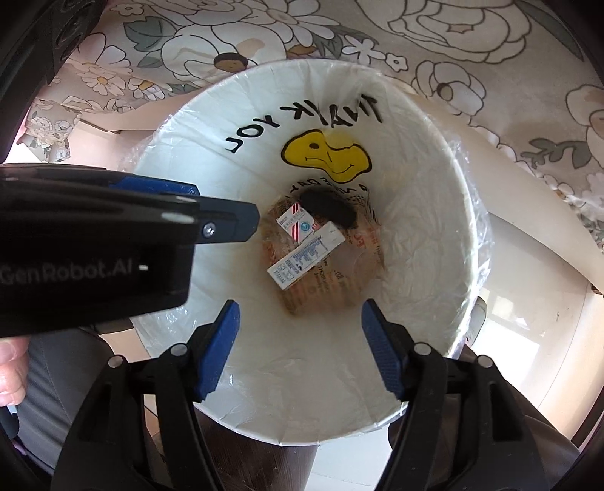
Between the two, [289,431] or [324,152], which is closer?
[289,431]

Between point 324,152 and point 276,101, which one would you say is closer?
point 276,101

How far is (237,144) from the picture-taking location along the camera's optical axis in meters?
0.203

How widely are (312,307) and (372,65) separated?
317 millimetres

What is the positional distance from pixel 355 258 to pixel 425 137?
0.251 metres

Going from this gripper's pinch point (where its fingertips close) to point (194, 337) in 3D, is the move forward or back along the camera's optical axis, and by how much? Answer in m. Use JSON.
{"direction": "back", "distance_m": 0.044}

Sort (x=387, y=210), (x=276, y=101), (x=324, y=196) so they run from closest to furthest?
(x=276, y=101) → (x=387, y=210) → (x=324, y=196)

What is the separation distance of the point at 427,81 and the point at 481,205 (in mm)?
76

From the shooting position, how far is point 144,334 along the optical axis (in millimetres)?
136

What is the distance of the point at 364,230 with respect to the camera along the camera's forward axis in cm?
34.0

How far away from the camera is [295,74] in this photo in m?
0.126

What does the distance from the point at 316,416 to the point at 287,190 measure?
28.6 centimetres

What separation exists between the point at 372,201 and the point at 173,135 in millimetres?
217

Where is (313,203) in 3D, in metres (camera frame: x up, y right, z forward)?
(0.067, 0.021, 0.347)

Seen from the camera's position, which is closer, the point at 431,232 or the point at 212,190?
the point at 431,232

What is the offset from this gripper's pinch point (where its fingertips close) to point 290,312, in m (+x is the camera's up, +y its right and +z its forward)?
(-0.057, -0.014, 0.198)

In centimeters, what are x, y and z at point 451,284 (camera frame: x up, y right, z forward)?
(-1.9, 7.7, 9.9)

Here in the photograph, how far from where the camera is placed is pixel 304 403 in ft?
0.457

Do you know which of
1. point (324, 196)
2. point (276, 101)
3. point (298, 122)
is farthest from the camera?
point (324, 196)

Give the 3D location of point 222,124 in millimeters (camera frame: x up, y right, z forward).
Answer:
(106, -65, 171)

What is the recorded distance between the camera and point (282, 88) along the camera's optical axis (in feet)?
0.467

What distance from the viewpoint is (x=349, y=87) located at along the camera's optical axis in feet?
0.396

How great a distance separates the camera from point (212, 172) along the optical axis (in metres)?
0.211

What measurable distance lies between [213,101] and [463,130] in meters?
0.182

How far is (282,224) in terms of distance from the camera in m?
0.354

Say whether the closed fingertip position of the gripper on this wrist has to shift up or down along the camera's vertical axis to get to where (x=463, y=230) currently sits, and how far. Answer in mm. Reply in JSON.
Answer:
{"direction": "up", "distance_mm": 45}

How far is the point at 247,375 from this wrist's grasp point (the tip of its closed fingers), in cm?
9.1
